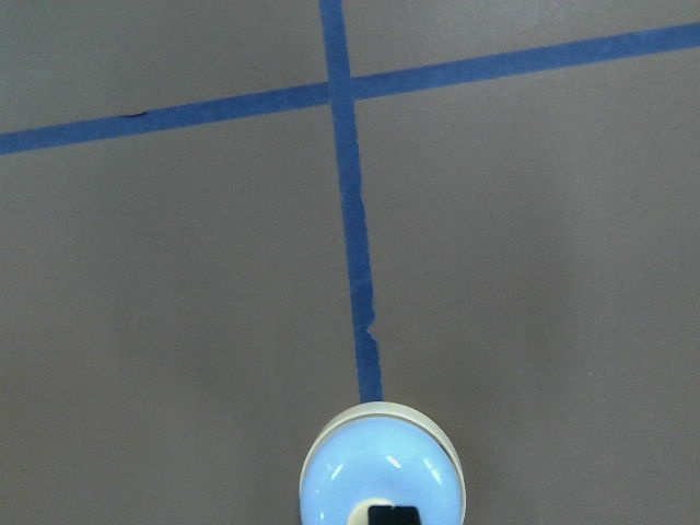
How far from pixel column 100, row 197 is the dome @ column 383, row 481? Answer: Best guess: 6.9 inches.
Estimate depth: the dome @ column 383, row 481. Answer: 6.9 inches from the camera.
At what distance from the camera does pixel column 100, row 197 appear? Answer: That's 9.2 inches.
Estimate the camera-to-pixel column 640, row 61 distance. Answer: I'd say 8.1 inches.
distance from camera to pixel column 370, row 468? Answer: 6.9 inches, roughly.
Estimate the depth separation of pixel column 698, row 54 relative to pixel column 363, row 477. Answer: Depth difference is 1.1 inches.
